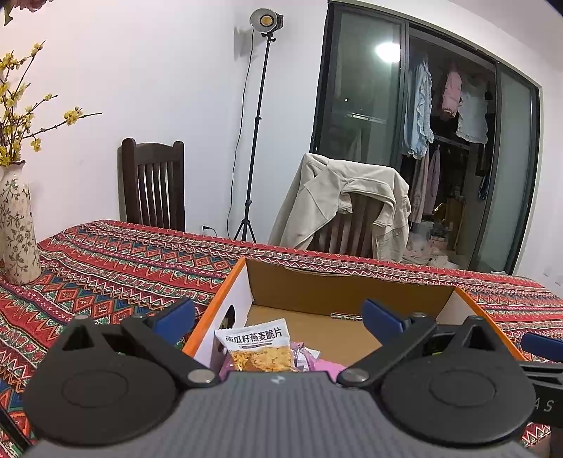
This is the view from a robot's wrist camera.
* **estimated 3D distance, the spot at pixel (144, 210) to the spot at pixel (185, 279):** 0.53 m
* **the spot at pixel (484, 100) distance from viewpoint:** 2.06 m
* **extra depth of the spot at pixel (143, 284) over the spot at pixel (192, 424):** 0.33 m
